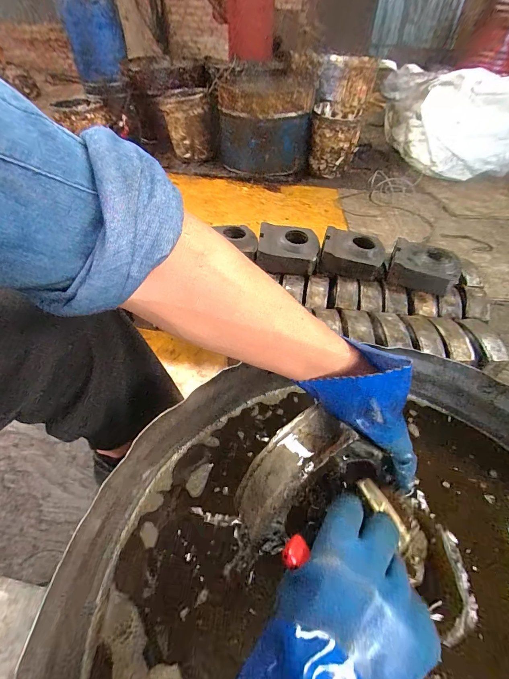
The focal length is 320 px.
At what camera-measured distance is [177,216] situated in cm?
21.8

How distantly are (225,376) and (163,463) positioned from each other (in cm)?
13.9

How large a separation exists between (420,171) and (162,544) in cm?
276.4

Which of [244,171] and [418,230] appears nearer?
[418,230]

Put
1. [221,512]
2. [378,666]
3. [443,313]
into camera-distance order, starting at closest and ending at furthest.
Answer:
[378,666] → [221,512] → [443,313]

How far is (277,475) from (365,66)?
2.704m

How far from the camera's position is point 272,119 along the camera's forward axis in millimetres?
1938

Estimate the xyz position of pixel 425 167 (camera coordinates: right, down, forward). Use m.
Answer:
(1.223, -1.228, 2.305)

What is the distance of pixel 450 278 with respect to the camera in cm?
91.0

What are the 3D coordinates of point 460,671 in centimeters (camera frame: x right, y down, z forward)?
(19.1, 30.8, 29.9)

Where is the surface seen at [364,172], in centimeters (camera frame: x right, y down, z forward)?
(76.6, -115.7, 224.0)

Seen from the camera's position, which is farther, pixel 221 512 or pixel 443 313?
pixel 443 313

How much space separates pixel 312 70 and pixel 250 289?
8.823 feet

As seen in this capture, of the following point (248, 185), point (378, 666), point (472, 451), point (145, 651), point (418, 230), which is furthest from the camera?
point (248, 185)

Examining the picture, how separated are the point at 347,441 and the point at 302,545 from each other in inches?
4.16

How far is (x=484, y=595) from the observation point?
34.2 cm

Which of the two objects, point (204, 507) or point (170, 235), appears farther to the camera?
point (204, 507)

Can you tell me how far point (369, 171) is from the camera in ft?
7.102

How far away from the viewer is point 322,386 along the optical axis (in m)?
0.312

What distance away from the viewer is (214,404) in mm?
447

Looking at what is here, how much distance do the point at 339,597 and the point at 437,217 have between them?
2108 millimetres

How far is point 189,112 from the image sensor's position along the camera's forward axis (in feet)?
6.931

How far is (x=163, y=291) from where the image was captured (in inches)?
9.66
